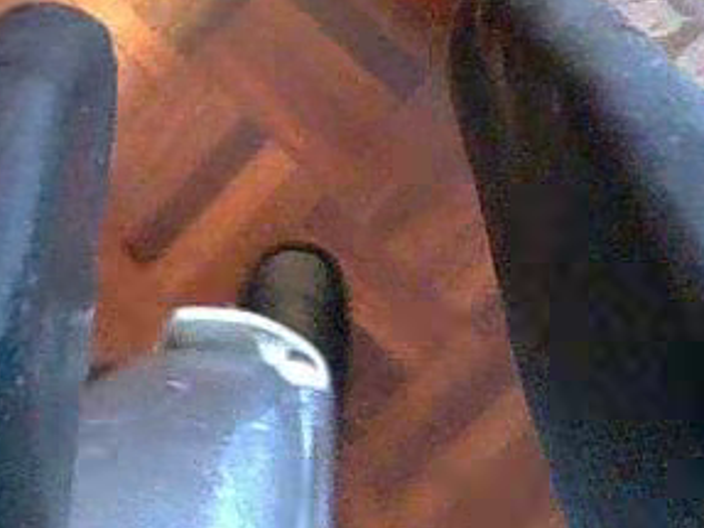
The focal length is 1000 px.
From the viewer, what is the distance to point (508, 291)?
0.090 meters

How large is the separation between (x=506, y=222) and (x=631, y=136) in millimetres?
22

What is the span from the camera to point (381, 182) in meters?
0.664

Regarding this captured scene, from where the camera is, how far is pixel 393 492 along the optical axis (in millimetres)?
698

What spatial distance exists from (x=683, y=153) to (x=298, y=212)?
0.603 meters

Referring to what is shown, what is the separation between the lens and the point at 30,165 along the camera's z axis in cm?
6.5

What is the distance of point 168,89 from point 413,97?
0.166 meters

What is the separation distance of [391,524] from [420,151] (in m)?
0.255

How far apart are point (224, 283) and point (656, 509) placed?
613mm

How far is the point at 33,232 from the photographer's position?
0.063 m

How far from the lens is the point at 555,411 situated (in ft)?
0.261

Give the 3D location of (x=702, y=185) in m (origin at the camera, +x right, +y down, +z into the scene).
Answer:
(0.022, -0.005, 0.065)

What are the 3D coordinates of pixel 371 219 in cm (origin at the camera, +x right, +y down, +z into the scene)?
(1.1, -3.0, 66.8)

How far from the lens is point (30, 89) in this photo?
0.071m

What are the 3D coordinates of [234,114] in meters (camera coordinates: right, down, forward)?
(-0.081, -0.101, 0.653)

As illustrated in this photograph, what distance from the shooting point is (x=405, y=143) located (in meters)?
0.660

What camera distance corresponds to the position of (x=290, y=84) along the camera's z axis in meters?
0.651
